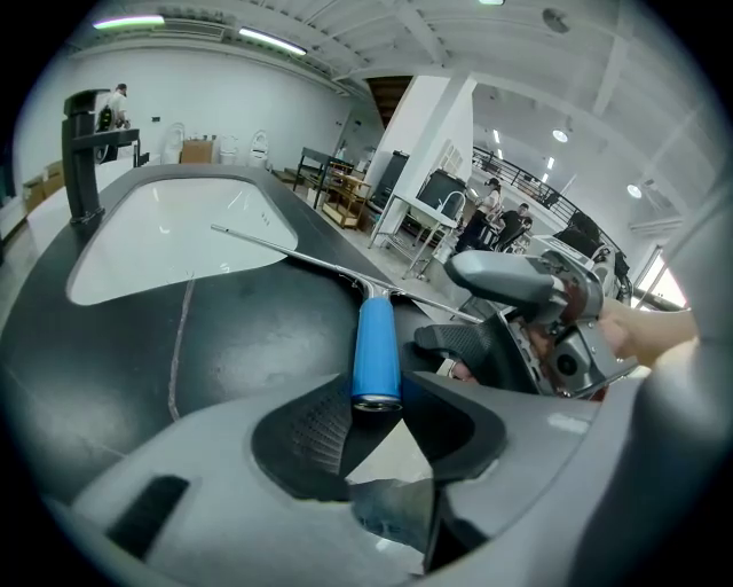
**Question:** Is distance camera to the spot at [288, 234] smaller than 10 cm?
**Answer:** No.

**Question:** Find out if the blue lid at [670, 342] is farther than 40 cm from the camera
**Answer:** Blue lid not visible.

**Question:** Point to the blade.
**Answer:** [288, 252]

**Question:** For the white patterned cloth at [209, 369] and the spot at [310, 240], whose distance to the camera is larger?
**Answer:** Not found.

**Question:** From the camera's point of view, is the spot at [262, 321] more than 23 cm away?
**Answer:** No.

